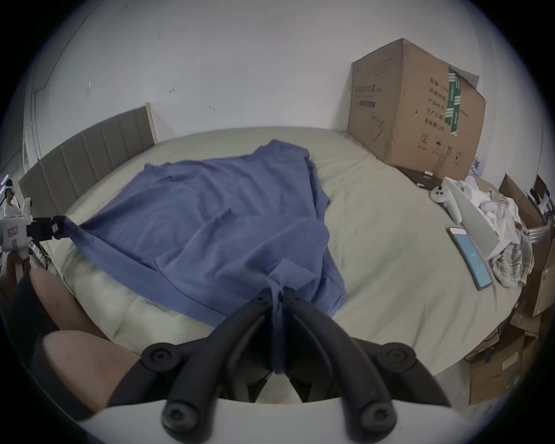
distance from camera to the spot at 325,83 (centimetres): 75.6
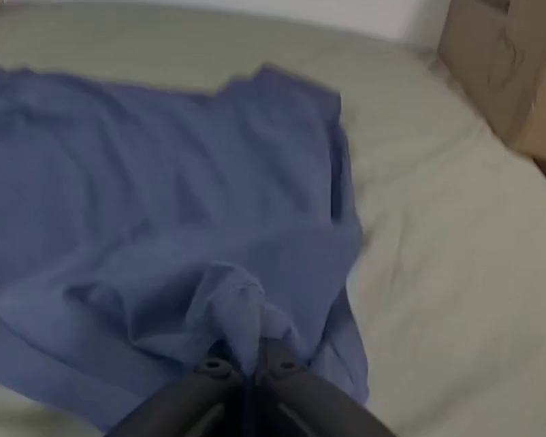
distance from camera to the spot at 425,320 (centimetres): 27.4
